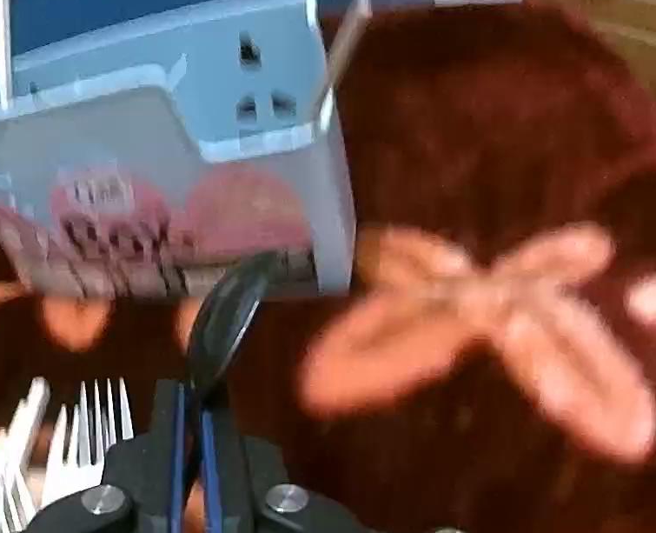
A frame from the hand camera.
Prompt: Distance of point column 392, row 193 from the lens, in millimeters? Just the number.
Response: 278

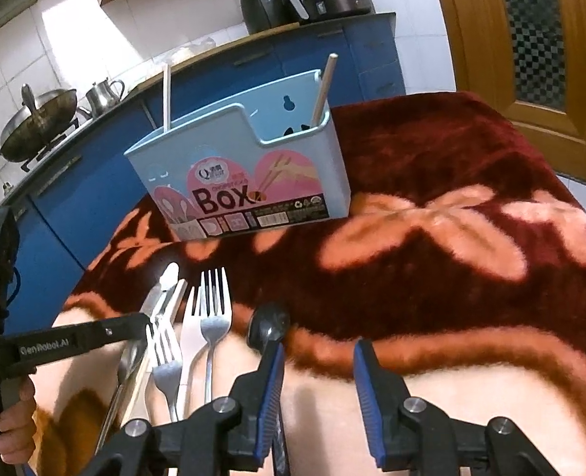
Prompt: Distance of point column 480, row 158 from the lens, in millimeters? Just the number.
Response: 236

